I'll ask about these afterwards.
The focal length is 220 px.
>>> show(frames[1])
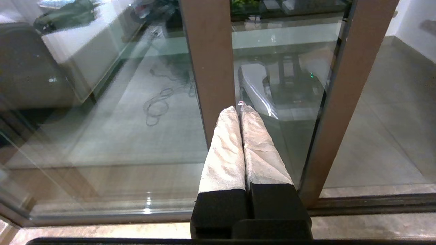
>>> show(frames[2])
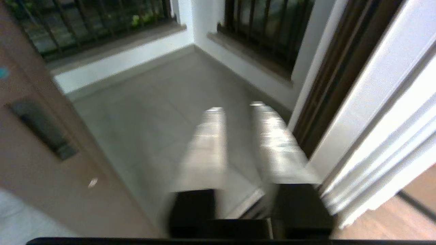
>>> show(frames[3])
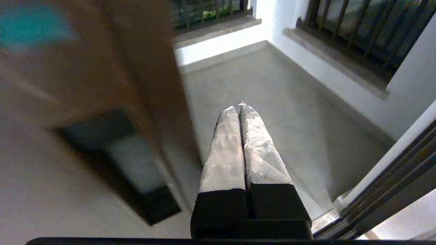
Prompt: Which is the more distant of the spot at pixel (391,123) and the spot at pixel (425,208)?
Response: the spot at pixel (391,123)

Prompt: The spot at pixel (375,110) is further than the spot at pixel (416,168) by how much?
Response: around 796 millimeters

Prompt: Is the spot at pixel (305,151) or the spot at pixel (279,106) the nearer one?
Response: the spot at pixel (305,151)

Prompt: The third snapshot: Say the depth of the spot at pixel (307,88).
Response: around 1730 millimeters

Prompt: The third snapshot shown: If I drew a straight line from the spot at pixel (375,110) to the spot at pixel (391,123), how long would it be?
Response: around 118 millimeters

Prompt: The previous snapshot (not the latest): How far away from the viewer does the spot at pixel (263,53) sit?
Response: around 1825 millimeters

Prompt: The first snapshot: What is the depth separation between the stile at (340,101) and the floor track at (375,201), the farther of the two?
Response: around 404 millimeters

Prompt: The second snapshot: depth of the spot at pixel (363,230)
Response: around 1245 millimeters

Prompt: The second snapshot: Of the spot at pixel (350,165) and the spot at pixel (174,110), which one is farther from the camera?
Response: the spot at pixel (174,110)

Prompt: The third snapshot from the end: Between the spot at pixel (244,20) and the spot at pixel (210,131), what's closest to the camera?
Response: the spot at pixel (244,20)

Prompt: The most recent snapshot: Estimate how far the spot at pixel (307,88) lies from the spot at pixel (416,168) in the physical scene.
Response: around 1191 millimeters

